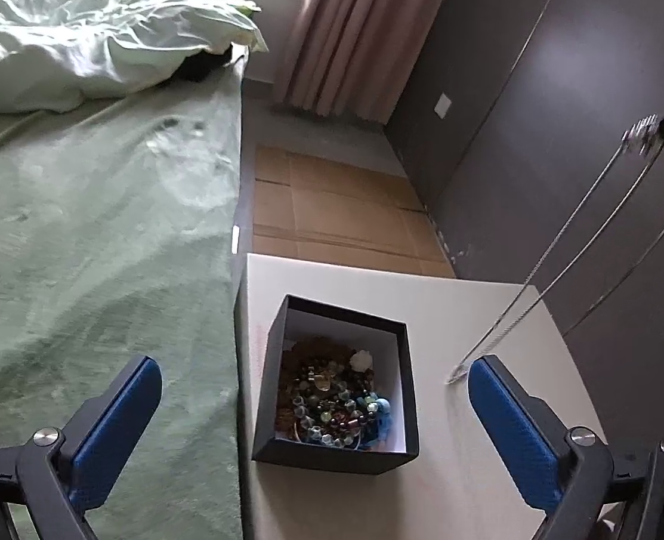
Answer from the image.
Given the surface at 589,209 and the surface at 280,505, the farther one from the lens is the surface at 589,209.
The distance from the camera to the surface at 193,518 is 19 cm.
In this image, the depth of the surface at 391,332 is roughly 30 cm.
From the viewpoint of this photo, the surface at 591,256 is 72 cm away.
